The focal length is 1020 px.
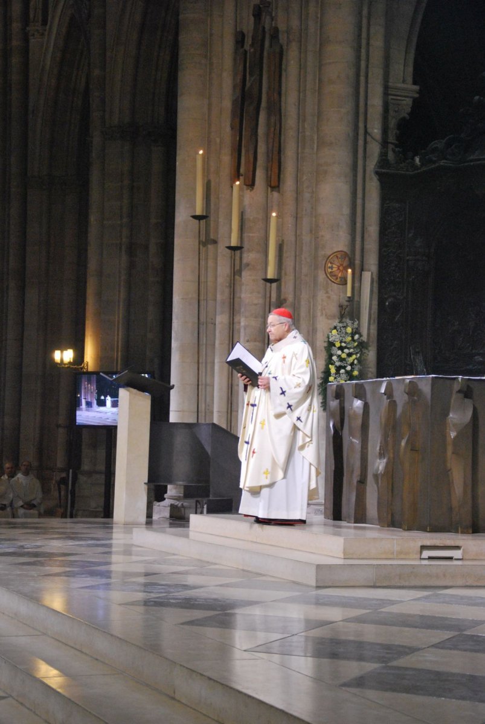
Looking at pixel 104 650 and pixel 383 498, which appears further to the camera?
pixel 383 498

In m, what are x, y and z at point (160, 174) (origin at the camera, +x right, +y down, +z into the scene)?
(-1.59, -3.63, 19.72)

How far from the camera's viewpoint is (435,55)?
16.5m

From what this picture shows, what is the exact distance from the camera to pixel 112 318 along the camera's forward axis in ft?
63.2

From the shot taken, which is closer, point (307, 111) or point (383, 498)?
point (383, 498)

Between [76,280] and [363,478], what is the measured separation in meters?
16.4

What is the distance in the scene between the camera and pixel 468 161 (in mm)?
13086

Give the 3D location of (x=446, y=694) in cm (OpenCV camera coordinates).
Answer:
(71, 116, 355)

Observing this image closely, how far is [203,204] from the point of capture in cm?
1286

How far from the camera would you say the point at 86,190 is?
78.2 feet

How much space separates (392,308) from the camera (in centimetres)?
1345

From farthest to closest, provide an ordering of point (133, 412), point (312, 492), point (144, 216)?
1. point (144, 216)
2. point (133, 412)
3. point (312, 492)

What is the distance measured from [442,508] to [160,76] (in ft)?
46.5

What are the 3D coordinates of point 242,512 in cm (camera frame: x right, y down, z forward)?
(0, 114, 775)

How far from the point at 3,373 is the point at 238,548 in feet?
56.7

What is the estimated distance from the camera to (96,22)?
19.8m

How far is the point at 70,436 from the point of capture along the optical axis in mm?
19281

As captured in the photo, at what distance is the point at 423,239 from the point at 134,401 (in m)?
4.83

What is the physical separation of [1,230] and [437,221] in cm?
1326

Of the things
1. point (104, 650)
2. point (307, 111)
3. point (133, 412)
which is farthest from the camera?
point (307, 111)

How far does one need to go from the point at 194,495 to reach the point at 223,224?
360 cm

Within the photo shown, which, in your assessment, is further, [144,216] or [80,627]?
[144,216]

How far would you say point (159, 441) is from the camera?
11586 millimetres
